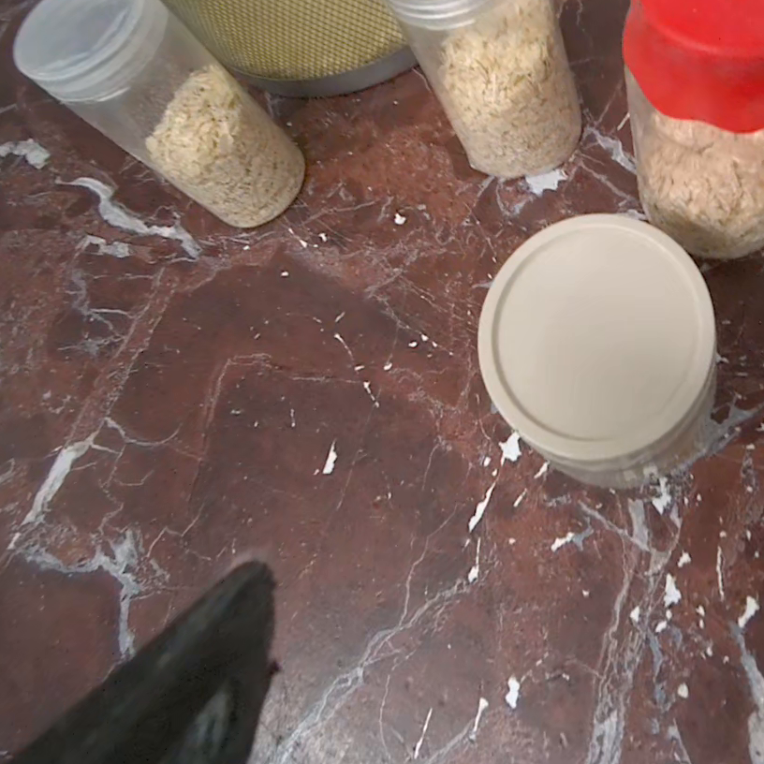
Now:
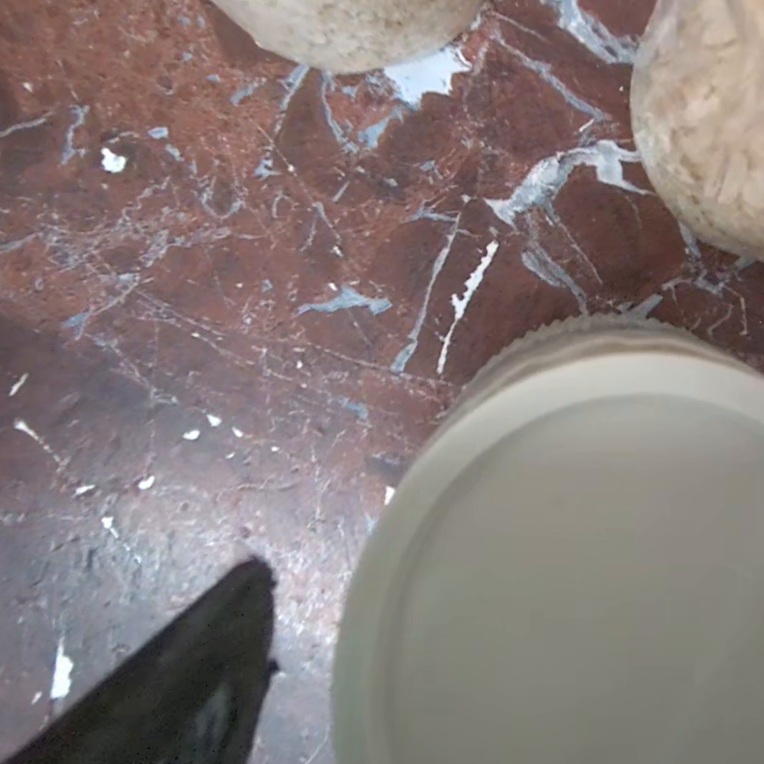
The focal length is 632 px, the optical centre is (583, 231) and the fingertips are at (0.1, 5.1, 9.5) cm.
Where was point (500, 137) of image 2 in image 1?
[578, 208]
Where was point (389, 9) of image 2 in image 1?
[529, 137]
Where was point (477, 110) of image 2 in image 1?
[568, 196]
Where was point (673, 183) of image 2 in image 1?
[652, 208]
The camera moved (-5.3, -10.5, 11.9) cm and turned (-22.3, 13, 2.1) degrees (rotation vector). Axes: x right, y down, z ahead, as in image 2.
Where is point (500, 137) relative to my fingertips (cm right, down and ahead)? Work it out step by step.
In image 1: (578, 208)
Lens distortion: small
Corrected for the turn = (578, 208) rotated by (22.3, -13, -2.1) degrees = (416, -58)
Parallax in y = -58 - 137 = -195 px
Pixels from centre = -58 - 231 = -289 px
Depth = (focal length * move down - pixels from centre * move ahead) / parallax = (632 * (-10.5) - (-289) * 11.9) / (-195) = (-6636 - (-3439.1)) / (-195) = -3196.9 / (-195) = 16.4 cm
Right of the camera = (x - centre x) * depth / focal length = (500 - 583) * 16.4 / 632 = -2.2 cm
Down from the camera = (y - centre y) * depth / focal length = (137 - 231) * 16.4 / 632 = -2.4 cm
Offset = (right, down, depth) - fingertips = (-2.2, -2.4, 16.4) - (0.1, 5.1, 9.5) = (-2.3, -7.5, 6.9) cm
If I closed now, would that point be between the fingertips? no
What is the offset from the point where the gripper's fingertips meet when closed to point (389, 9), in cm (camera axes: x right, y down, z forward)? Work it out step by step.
In image 1: (529, 137)
Lens distortion: small
Corrected for the turn = (529, 137) rotated by (22.3, -13, -2.1) degrees = (347, -154)
Parallax in y = -154 - 9 = -163 px
Pixels from centre = -154 - 231 = -385 px
Depth = (focal length * move down - pixels from centre * move ahead) / parallax = (632 * (-10.5) - (-385) * 11.9) / (-163) = (-6636 - (-4581.5)) / (-163) = -2054.5 / (-163) = 12.6 cm
Right of the camera ~ -3.9 cm
Down from the camera ~ -4.1 cm
Offset = (right, down, depth) - fingertips = (-3.9, -4.1, 12.6) - (0.1, 5.1, 9.5) = (-4.0, -9.2, 3.1) cm
If I closed now, would that point be between the fingertips? no
